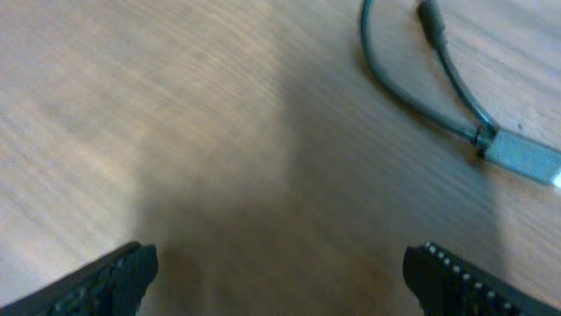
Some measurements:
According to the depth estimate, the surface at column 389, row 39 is 14.4 centimetres from the camera.
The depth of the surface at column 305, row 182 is 11.9 centimetres.
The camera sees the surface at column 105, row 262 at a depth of 7.3 centimetres.
